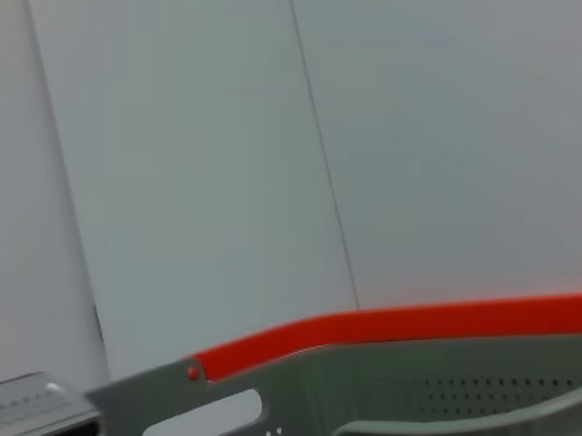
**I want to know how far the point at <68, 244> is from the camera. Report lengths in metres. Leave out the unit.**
1.007

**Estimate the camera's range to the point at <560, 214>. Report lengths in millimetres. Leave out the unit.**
601

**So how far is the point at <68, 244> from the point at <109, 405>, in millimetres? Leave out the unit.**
423

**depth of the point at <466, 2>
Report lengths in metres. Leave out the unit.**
0.624

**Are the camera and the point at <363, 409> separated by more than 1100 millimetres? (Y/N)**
N

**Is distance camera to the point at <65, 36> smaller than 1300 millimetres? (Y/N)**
Y

